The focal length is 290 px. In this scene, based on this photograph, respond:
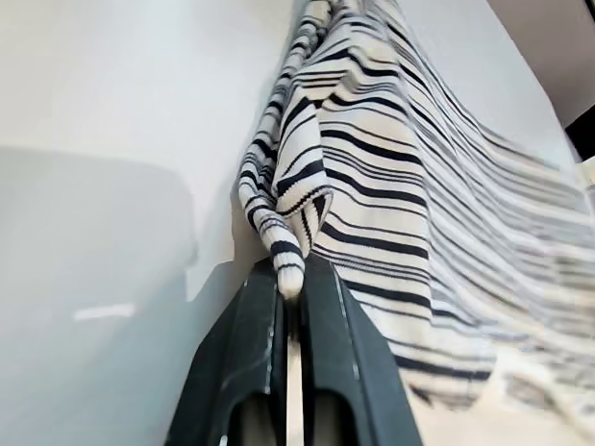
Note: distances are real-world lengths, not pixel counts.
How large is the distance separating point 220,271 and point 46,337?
48 millimetres

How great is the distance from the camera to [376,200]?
125 mm

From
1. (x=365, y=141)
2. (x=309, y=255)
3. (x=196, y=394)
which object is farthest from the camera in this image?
(x=365, y=141)

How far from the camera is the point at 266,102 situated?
0.436ft

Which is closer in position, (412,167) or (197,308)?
(197,308)

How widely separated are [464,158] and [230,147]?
0.194 m

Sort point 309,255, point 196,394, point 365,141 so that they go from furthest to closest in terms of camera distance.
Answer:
point 365,141 → point 309,255 → point 196,394

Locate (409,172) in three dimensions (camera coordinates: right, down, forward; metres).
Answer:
(0.051, -0.023, 0.135)

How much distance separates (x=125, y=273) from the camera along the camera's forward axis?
0.086 metres

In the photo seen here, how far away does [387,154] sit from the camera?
135mm

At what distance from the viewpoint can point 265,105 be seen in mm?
132

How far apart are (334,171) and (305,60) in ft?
0.203

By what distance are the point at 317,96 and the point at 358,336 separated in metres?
0.109

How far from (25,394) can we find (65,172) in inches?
2.41

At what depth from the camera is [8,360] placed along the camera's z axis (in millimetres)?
68

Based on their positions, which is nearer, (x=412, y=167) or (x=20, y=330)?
(x=20, y=330)

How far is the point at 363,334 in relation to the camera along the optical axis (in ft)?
0.208

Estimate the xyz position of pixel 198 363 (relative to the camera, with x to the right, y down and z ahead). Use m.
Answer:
(-0.021, 0.030, 0.060)

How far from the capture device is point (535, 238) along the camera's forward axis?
0.822 feet

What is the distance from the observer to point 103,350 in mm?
78

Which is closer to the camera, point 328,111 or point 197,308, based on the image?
point 197,308

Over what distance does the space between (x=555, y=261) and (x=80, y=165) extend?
33.5cm

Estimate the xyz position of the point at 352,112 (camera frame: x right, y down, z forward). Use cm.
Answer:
(2.5, -5.0, 13.8)
